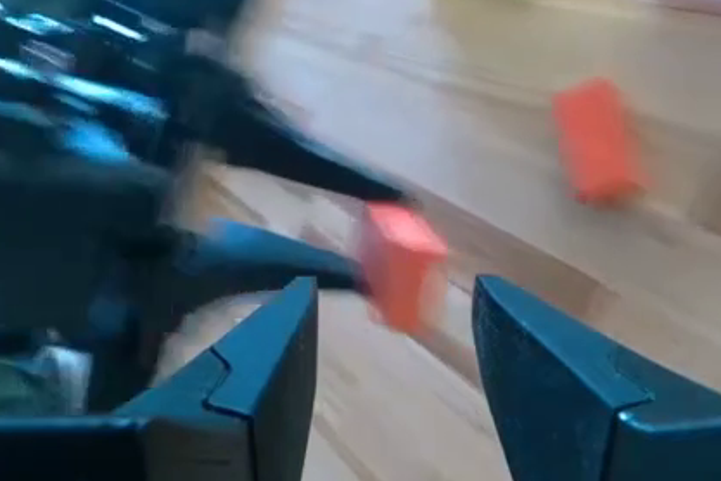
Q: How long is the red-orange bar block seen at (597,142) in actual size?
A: 6.6 centimeters
